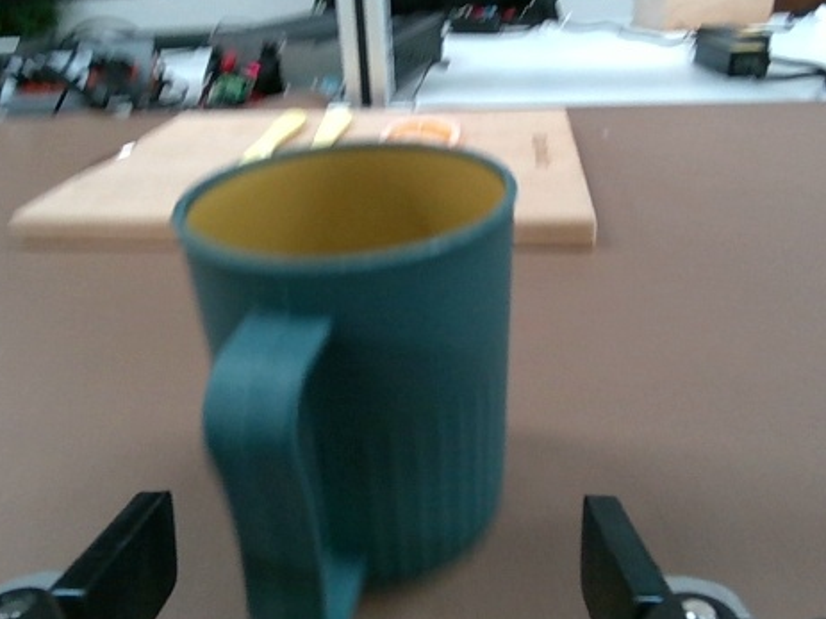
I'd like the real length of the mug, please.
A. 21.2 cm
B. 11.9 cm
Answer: B.
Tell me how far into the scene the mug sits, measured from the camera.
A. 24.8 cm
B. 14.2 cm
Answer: B.
